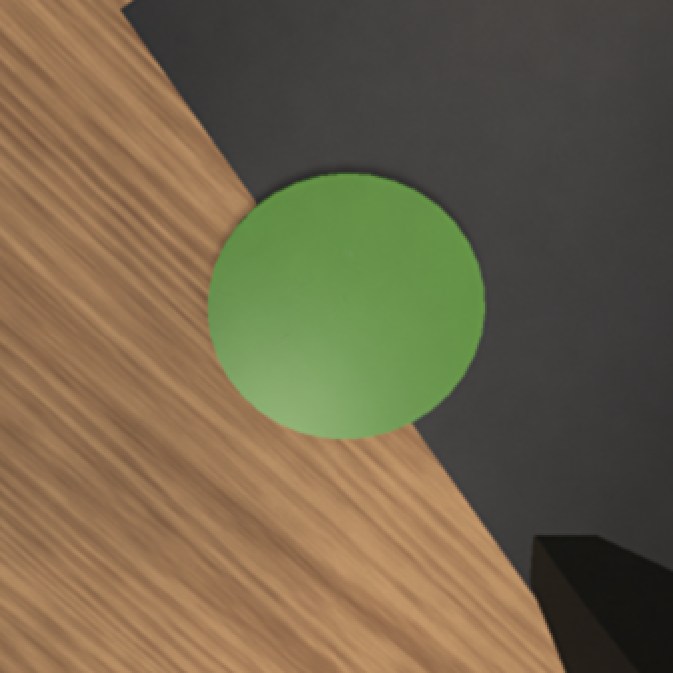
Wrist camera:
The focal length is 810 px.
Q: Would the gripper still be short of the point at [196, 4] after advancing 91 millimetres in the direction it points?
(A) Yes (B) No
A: (A)
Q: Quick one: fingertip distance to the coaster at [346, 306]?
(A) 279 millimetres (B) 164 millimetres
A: (B)
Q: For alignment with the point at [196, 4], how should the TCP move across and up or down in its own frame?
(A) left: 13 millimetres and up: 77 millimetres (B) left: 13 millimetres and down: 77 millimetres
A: (A)
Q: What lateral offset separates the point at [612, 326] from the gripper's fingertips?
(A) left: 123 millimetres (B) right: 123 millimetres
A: (B)
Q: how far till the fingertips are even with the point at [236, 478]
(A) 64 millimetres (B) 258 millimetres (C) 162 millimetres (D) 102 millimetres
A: (C)
